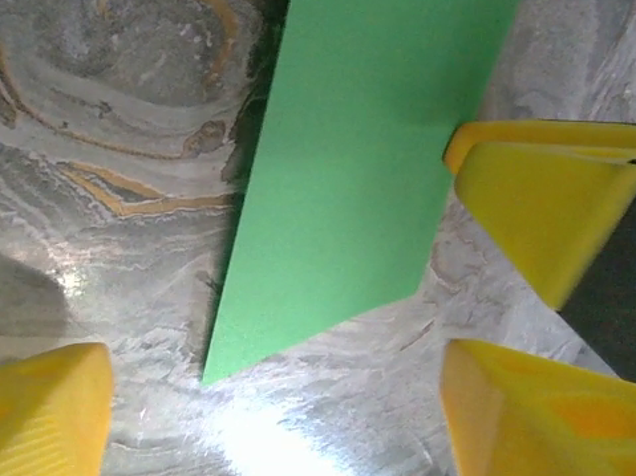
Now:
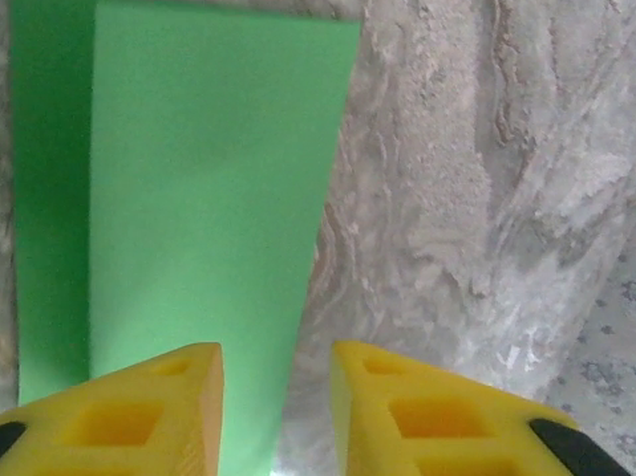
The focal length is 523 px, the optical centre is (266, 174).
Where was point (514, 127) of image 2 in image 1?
out of view
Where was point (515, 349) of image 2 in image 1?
hidden
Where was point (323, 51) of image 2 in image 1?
out of view
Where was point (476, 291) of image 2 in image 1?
hidden
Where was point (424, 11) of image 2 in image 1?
out of view
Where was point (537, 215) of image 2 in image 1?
[626, 93]
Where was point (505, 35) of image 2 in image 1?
out of view
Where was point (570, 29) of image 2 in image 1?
out of view
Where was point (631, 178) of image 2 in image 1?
out of view
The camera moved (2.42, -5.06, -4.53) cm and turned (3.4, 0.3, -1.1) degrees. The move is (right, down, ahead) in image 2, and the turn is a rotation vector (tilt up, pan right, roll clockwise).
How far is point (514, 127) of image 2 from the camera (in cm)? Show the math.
In image 1: out of view, so can't triangulate
Depth: about 26.0 cm
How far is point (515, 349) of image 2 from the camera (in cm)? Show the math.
In image 1: hidden, so can't triangulate
Depth: about 43.0 cm
